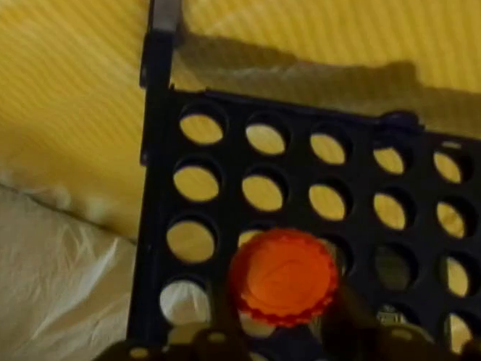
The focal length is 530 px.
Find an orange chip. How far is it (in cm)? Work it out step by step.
Location: (286, 274)
Edge pixels: (229, 278), (339, 278)
Span in pixels = 339 - 229 = 110 px
Actual span: about 3.2 cm
Distance from the camera = focal length * actual span / span in pixels = 530 * 3.2 / 110 = 15.4 cm
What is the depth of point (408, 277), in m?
0.27
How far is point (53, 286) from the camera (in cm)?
49.9
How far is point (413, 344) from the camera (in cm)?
12.4
